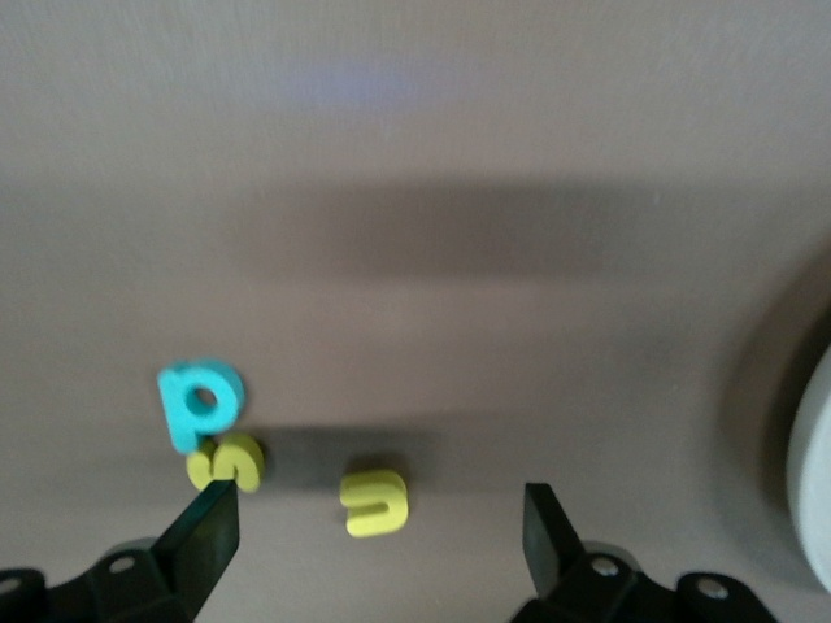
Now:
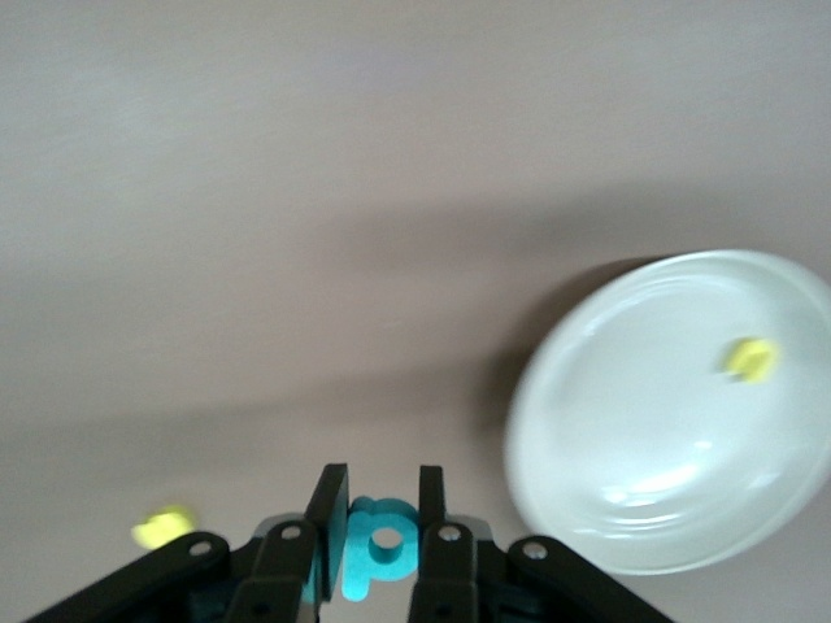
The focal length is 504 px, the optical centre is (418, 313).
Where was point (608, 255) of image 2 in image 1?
out of view
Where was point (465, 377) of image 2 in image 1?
[732, 304]
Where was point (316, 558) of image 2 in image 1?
on the gripper
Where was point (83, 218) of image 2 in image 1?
out of view
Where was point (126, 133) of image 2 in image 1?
out of view
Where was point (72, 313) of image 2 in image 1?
[136, 94]
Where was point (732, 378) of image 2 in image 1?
out of view
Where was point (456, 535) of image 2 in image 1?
on the gripper
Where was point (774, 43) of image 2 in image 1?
out of view
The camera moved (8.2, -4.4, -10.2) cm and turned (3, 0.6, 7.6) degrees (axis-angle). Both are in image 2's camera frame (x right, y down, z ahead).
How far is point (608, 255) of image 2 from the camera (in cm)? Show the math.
In image 1: out of view, so can't triangulate
Depth by eye ~ 26.8 cm
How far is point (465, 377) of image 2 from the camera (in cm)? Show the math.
In image 1: (732, 304)
Lens distortion: small
Corrected for the turn = (732, 304) rotated by (-3, -0.6, -7.6) degrees = (722, 290)
Shift in x = 722 - 465 = 257 px
Pixels from centre = 722 - 418 = 304 px
Depth = (focal length * move right - pixels from centre * move ahead) / shift = (504 * 8.2 - 304 * (-10.2)) / 257 = (4132.8 - (-3100.8)) / 257 = 7233.6 / 257 = 28.1 cm
